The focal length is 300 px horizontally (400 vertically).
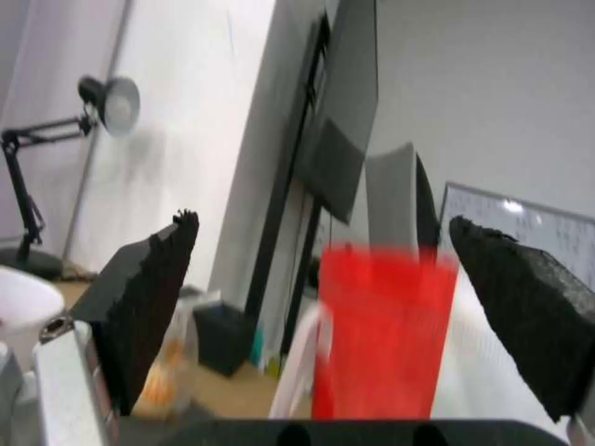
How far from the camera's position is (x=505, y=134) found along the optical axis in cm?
223.9

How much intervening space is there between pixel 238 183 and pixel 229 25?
352 millimetres

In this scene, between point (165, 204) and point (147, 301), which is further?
point (165, 204)

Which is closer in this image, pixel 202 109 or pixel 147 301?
pixel 147 301

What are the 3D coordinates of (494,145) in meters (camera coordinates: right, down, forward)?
(1.468, -0.417, 2.259)

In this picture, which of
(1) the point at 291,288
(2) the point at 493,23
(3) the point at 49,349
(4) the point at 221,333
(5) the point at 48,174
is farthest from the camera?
(2) the point at 493,23

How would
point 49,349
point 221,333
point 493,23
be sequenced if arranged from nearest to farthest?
point 49,349 → point 221,333 → point 493,23

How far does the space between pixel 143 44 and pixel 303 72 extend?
0.541 m

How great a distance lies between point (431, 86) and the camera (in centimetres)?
240.8

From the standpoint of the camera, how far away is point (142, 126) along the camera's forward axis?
0.964 metres

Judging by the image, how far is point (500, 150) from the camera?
88.41 inches

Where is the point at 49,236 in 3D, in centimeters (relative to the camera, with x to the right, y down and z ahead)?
(-81.6, 4.4, 98.4)

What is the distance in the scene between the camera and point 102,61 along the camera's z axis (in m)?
0.978

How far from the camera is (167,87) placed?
0.944 meters

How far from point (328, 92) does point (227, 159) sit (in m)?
0.316

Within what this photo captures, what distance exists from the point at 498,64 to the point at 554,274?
2769 millimetres

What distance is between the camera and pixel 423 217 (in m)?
1.598

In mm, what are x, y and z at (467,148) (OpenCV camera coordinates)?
(1296, -406, 2311)

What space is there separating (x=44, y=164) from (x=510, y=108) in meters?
2.756

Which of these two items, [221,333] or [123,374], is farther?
[221,333]

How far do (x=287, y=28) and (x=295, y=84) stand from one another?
0.504 ft

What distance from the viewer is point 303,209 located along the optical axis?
1.332m

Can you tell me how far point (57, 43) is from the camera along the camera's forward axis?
103.0 cm
